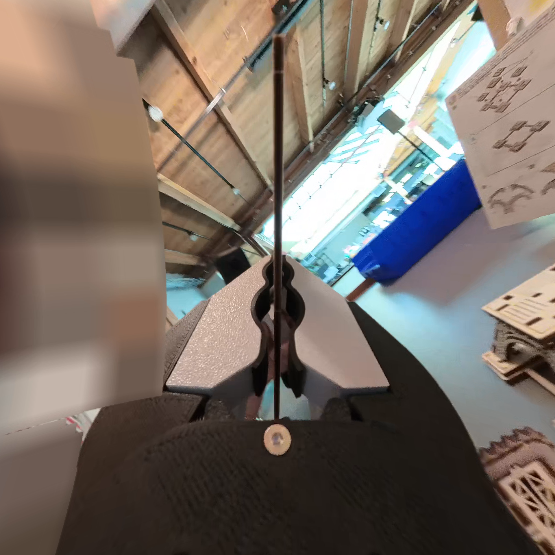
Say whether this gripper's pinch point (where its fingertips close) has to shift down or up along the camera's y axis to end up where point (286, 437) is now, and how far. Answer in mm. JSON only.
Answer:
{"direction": "down", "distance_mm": 49}

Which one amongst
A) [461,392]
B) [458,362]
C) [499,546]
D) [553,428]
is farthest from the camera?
[458,362]

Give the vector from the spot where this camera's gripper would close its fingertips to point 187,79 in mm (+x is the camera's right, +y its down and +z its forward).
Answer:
(-994, -2180, 2426)

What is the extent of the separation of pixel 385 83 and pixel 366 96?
1.792ft

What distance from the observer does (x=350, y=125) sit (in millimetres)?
4976

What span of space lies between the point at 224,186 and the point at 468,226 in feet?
14.979

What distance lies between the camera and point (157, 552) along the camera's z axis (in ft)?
0.120

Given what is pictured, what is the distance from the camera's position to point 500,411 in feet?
0.392

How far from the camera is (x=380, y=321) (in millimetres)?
380

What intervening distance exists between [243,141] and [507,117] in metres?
3.846

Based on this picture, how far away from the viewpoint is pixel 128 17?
1.295 m

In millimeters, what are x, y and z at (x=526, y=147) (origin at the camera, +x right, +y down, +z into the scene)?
(239, -124, 223)

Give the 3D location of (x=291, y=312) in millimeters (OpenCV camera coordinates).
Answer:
(6, 16, 105)

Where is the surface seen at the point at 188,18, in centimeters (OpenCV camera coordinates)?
(-81.8, -239.2, 214.9)

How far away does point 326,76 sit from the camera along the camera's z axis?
4052 millimetres

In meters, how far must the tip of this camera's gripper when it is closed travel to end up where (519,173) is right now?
0.272

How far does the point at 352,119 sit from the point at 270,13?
2844 mm

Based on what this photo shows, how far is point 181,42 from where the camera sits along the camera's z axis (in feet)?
6.828

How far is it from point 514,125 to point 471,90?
60 mm

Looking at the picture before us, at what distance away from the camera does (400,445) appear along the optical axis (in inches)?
1.93

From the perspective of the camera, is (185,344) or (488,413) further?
(488,413)

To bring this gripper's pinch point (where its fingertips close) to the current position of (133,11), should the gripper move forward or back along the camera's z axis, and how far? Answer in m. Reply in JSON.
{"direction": "forward", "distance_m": 1.142}

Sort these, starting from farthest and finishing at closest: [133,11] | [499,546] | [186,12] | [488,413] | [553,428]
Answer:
[186,12]
[133,11]
[488,413]
[553,428]
[499,546]

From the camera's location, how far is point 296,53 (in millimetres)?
3086

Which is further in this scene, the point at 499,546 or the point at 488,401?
the point at 488,401

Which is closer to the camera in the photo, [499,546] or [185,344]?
[499,546]

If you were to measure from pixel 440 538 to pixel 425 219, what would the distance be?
0.585 m
